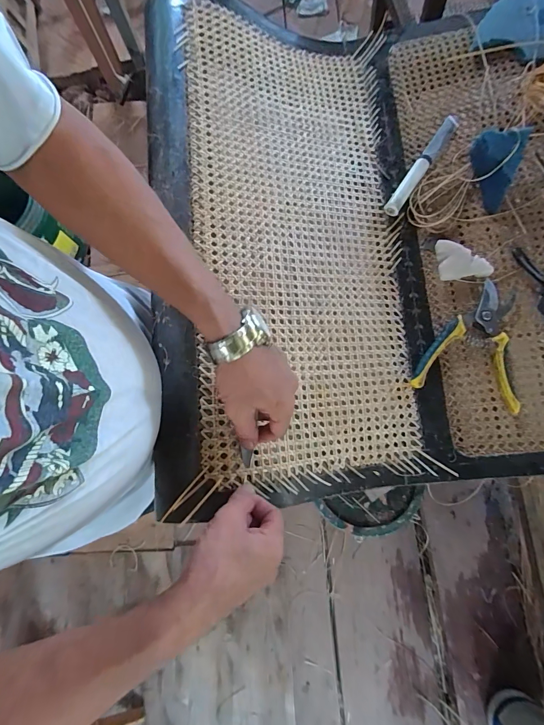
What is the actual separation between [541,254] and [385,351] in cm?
27.2

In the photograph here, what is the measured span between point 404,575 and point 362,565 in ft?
0.489

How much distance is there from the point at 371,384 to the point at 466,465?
0.552 feet

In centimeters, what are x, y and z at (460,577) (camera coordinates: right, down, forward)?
(60.0, 68.2, 109.4)

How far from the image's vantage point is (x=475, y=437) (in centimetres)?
47.8

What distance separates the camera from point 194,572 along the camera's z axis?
0.282m

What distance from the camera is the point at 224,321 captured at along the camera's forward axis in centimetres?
31.0

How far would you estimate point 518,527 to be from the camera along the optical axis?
1065mm

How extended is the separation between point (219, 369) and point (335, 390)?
198 millimetres

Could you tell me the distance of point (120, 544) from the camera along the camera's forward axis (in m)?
1.205

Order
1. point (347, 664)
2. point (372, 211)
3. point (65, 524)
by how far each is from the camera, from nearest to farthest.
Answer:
point (65, 524)
point (372, 211)
point (347, 664)

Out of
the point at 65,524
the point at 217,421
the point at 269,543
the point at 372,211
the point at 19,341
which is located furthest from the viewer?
the point at 372,211

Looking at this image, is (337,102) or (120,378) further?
(337,102)

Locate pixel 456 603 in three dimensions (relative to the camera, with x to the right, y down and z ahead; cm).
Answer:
(57.7, 75.2, 107.4)

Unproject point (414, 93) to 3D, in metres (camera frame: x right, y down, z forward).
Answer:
(0.241, -0.454, 0.580)

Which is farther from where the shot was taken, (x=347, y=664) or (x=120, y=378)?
(x=347, y=664)

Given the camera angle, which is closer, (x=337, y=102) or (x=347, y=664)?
(x=337, y=102)

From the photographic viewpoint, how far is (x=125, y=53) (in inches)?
61.97

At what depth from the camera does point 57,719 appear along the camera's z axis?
0.769 ft

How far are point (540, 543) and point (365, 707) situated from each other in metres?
0.735

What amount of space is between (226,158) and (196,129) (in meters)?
0.055

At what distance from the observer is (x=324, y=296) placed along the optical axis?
0.487 meters

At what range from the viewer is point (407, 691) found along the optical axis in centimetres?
107.0
